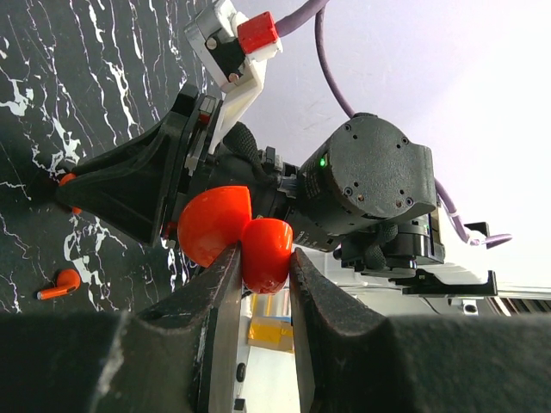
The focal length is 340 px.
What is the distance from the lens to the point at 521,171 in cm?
75.7

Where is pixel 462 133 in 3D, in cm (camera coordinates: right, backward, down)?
(42.2, -73.0, -16.4)

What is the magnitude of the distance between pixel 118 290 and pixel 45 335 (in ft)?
1.09

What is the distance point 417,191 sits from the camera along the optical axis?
0.585 ft

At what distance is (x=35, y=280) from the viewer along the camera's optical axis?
0.23m

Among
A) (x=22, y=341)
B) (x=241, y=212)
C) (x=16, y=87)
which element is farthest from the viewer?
(x=16, y=87)

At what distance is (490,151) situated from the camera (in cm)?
74.2

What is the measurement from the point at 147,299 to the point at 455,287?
1.251ft

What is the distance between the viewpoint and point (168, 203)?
221mm

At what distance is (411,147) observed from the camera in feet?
0.60

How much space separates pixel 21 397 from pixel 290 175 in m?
0.22

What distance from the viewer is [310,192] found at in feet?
0.64

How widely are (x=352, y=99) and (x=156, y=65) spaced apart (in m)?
0.45

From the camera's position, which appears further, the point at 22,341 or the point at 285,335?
the point at 285,335

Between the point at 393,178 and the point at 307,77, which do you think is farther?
the point at 307,77

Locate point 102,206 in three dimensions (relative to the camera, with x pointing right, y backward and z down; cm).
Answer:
(-11.6, -23.4, -0.2)

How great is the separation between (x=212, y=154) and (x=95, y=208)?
0.327 ft

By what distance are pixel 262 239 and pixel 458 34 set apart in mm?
713

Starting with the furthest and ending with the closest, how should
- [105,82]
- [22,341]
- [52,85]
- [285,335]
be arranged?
1. [285,335]
2. [105,82]
3. [52,85]
4. [22,341]

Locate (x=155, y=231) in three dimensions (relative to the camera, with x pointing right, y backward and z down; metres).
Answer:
(-0.079, -0.235, 0.015)

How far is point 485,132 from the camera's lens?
0.72m

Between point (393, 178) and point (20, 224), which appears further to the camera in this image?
point (20, 224)

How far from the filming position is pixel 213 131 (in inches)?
7.84
